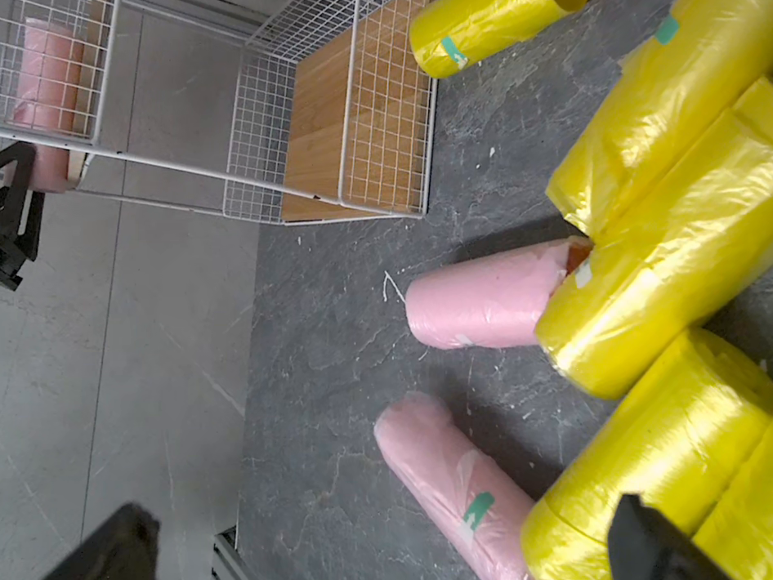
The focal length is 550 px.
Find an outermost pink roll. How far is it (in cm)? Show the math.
Position in the image: (475, 502)
Edges: (441, 531), (507, 477)
Size in pixels = sqrt((507 - 441)**2 + (531 - 477)**2) = 85 px
True size ~ 4.9 cm
Depth = focal length * true size / size in pixels = 550 * 4.9 / 85 = 31.7 cm
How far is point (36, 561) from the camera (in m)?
0.668
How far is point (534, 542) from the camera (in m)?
0.266
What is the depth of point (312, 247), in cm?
63.0
